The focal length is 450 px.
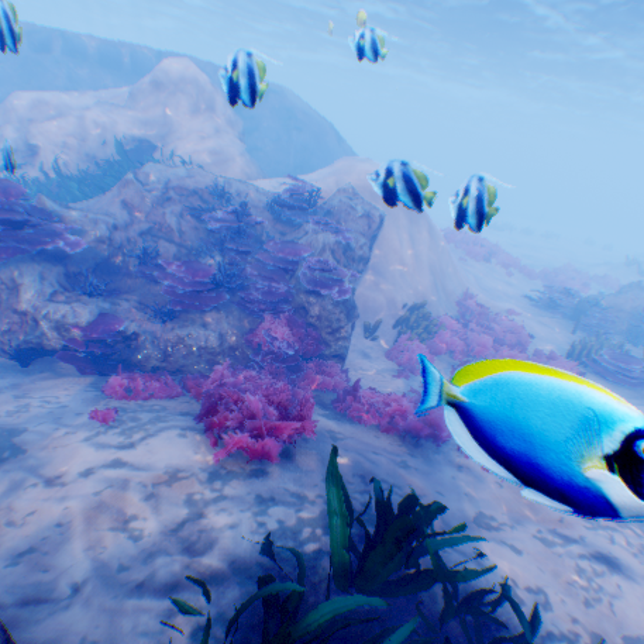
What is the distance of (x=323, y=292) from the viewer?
8422 millimetres

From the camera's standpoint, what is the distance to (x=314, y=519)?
4257 mm

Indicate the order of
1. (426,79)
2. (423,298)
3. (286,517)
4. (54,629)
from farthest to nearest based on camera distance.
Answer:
(426,79) > (423,298) > (286,517) > (54,629)

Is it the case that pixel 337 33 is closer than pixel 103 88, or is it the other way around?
pixel 103 88

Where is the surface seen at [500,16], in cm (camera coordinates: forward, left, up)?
(2781, -1026, 1742)

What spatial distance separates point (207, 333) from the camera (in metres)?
8.23

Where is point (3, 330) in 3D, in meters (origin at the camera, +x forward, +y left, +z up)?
(7.61, 5.45, -0.17)

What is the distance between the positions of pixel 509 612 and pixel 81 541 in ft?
12.8

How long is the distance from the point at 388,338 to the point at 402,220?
3.88 metres

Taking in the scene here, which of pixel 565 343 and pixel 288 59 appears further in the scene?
pixel 288 59

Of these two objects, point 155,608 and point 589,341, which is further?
point 589,341

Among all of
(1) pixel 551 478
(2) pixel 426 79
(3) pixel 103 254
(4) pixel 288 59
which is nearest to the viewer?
(1) pixel 551 478

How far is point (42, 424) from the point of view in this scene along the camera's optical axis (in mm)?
5502

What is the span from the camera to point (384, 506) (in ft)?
11.4

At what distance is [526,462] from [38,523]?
13.4 feet

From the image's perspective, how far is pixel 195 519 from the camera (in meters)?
3.94

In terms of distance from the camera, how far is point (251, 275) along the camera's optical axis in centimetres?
933

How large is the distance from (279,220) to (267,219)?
36cm

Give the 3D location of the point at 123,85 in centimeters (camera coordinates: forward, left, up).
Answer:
(2054, 873, 1025)

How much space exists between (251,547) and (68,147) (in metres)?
13.8

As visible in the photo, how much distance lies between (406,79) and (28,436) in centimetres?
5967

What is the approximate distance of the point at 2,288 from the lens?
7.75 metres

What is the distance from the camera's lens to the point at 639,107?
4481 cm
